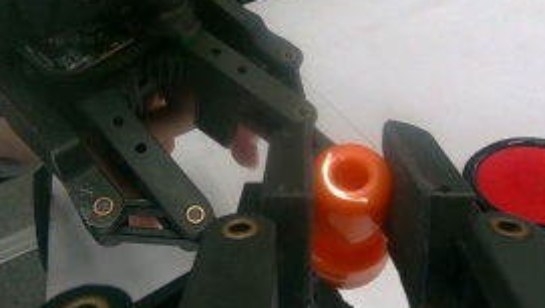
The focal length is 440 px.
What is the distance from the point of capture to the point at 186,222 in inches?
5.02

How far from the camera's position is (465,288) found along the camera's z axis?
0.070m

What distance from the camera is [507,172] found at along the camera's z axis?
215mm

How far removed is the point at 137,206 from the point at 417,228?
0.087 metres

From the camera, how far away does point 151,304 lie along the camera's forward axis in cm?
6.3

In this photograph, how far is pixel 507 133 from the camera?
25.2 centimetres

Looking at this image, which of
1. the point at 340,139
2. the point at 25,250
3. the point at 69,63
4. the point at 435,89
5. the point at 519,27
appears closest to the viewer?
the point at 69,63

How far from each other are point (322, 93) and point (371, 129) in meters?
0.061

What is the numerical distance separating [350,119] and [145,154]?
0.625 feet

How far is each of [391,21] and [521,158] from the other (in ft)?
0.718

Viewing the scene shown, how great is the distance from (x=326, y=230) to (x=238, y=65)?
7.7cm

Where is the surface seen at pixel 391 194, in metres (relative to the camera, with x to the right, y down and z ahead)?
(0.023, 0.008, 0.085)

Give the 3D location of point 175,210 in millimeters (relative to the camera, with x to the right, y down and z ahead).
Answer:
(-27, 16, 129)

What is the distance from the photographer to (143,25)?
0.142m

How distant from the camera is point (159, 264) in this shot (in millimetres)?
237

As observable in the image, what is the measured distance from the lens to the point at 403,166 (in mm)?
78

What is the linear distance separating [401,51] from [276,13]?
0.165 metres

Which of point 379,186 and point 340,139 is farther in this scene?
point 340,139

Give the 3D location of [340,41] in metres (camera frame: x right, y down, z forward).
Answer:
(0.062, -0.102, 0.387)

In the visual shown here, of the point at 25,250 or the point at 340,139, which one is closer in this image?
the point at 340,139

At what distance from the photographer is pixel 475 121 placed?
10.52 inches

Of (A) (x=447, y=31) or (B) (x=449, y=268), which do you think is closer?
(B) (x=449, y=268)

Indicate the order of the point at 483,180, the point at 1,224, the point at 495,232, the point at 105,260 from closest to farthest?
the point at 495,232
the point at 483,180
the point at 105,260
the point at 1,224
